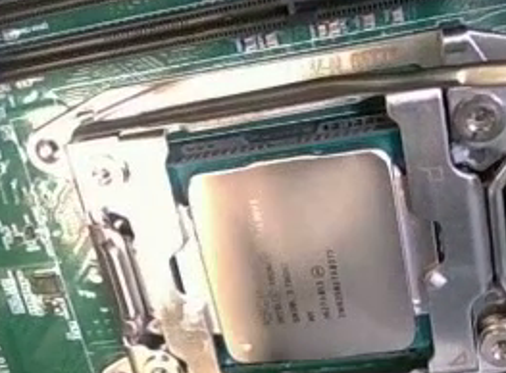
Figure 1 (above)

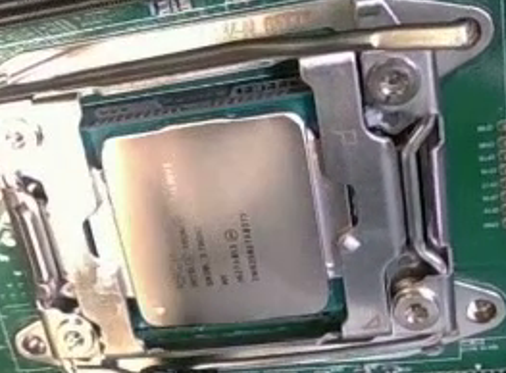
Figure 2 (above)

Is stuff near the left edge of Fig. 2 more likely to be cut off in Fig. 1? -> no
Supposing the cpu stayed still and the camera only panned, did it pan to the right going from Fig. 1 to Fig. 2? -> yes
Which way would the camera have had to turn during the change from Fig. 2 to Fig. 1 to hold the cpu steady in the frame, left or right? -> right
